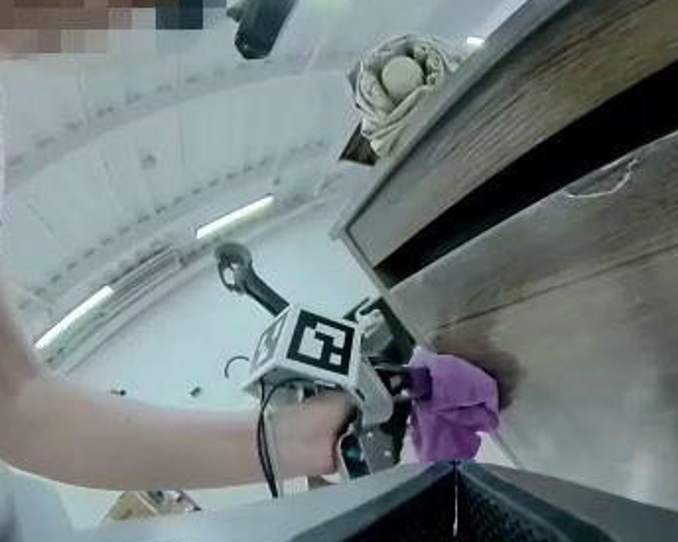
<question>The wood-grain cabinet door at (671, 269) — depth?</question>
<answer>around 9.8 centimeters</answer>
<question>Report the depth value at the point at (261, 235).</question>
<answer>around 516.9 centimeters</answer>
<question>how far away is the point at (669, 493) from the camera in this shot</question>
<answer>around 12.3 centimeters</answer>
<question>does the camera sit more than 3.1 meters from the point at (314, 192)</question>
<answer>yes</answer>
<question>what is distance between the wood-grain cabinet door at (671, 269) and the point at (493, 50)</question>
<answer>around 16.0 centimeters</answer>
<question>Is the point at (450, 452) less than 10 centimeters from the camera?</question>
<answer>no</answer>
